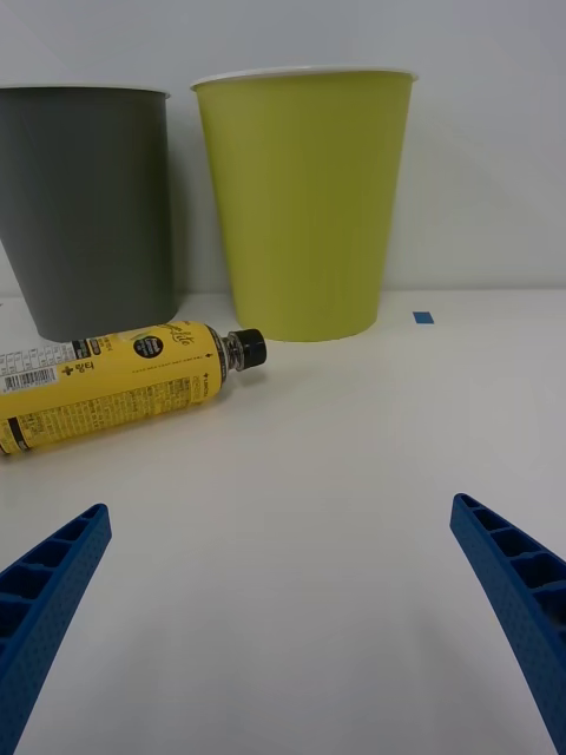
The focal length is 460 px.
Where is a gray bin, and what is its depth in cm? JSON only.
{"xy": [85, 218], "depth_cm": 43.0}
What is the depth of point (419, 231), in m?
0.584
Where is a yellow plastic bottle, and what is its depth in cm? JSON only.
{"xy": [53, 392], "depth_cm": 29.2}
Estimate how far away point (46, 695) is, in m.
0.174
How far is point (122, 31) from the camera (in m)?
0.492
